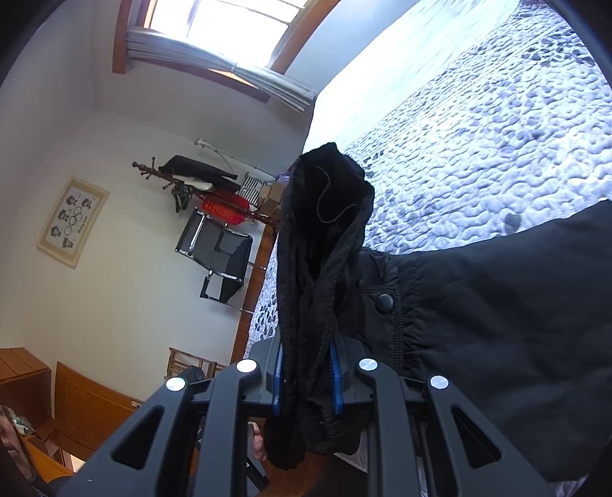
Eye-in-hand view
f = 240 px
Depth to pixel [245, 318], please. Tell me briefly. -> From the viewpoint of this photo, pixel [245, 318] is 2485 mm away.
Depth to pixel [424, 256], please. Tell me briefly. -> From the viewpoint of this photo, pixel [424, 256] is 229 mm away.
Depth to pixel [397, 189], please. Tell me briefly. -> From the viewpoint of this photo, pixel [397, 189] is 407 mm away.
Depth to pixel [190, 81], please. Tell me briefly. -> From the viewpoint of this photo, pixel [190, 81] is 1761 mm away.
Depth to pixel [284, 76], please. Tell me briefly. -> From the viewpoint of this photo, pixel [284, 76] is 1661 mm away.
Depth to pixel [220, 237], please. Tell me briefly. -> From the viewpoint of this photo, pixel [220, 237] is 2092 mm away.
